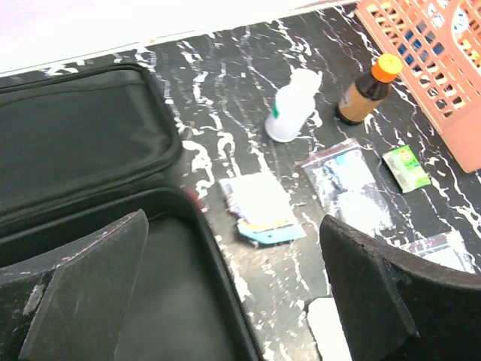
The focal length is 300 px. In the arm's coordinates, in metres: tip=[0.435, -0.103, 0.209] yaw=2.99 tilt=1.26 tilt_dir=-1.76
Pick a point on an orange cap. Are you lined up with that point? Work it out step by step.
Orange cap: pixel (388, 65)
Spot straight below the gripper: (215, 253)
Error right in the picture ≈ 0.186 m
Error up in the picture ≈ 0.210 m
Picture right, in the arm's axes = (cos(yaw), sin(yaw)) = (cos(2.99), sin(2.99)) = (-0.989, 0.151)
Picture up, in the arm's axes = (-sin(yaw), cos(yaw)) = (-0.151, -0.989)
Move = error right × picture right + error up × picture up = 0.186 × (-0.989, 0.151) + 0.210 × (-0.151, -0.989) = (-0.216, -0.180) m
New position = tip + move = (0.435, -0.103) + (-0.216, -0.180) = (0.219, -0.283) m
Distance to move = √((-0.216)² + (-0.180)²) = 0.281 m
Lined up (within 0.02 m)? 0.281 ≥ 0.02, so no
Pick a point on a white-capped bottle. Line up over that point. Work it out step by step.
White-capped bottle: pixel (294, 103)
Spot straight below the gripper: (215, 253)
Error right in the picture ≈ 0.082 m
Error up in the picture ≈ 0.164 m
Picture right, in the arm's axes = (cos(yaw), sin(yaw)) = (cos(2.99), sin(2.99)) = (-0.989, 0.151)
Picture up, in the arm's axes = (-sin(yaw), cos(yaw)) = (-0.151, -0.989)
Move = error right × picture right + error up × picture up = 0.082 × (-0.989, 0.151) + 0.164 × (-0.151, -0.989) = (-0.106, -0.150) m
New position = tip + move = (0.435, -0.103) + (-0.106, -0.150) = (0.329, -0.253) m
Distance to move = √((-0.106)² + (-0.150)²) = 0.184 m
Lined up to begin with (within 0.02 m)? 0.184 ≥ 0.02, so no
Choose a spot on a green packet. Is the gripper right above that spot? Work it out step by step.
Green packet: pixel (409, 174)
Spot straight below the gripper: (215, 253)
Error right in the picture ≈ 0.249 m
Error up in the picture ≈ 0.113 m
Picture right, in the arm's axes = (cos(yaw), sin(yaw)) = (cos(2.99), sin(2.99)) = (-0.989, 0.151)
Picture up, in the arm's axes = (-sin(yaw), cos(yaw)) = (-0.151, -0.989)
Move = error right × picture right + error up × picture up = 0.249 × (-0.989, 0.151) + 0.113 × (-0.151, -0.989) = (-0.263, -0.074) m
New position = tip + move = (0.435, -0.103) + (-0.263, -0.074) = (0.172, -0.177) m
Distance to move = √((-0.263)² + (-0.074)²) = 0.273 m
Lined up (within 0.02 m)? 0.273 ≥ 0.02, so no
